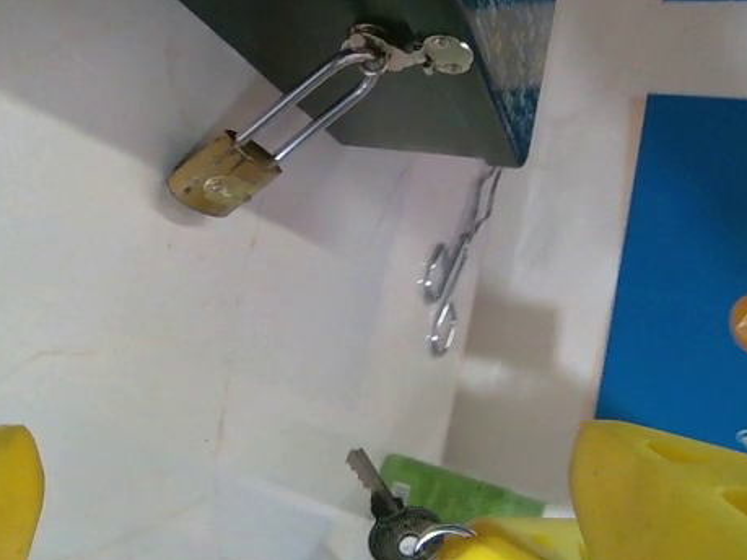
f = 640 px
Input: What's the distance to the padlock seen at (225, 173) from the camera position (inches)?
Output: 7.6
Input: Could you work out how far sideways the hand needs to shift to line up with the padlock seen at (225, 173) (inches)? Count right as positive.
Output: -0.9
